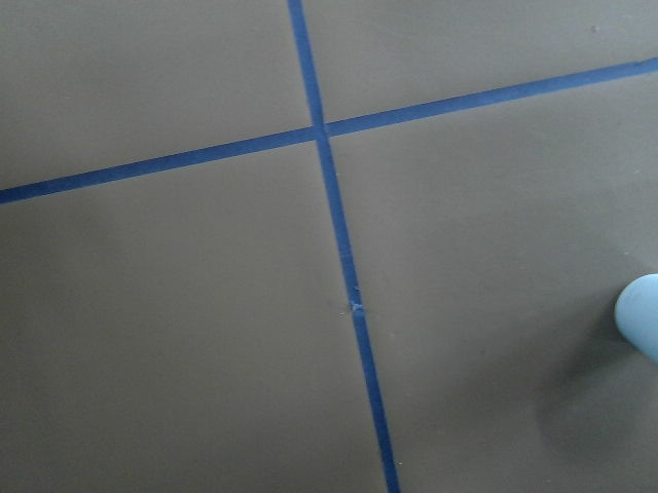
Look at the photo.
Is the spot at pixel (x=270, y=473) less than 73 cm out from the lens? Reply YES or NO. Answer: YES
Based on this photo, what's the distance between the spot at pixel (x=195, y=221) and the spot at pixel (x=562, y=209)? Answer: 27.0 cm
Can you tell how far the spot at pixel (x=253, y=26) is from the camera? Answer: 33.7 cm
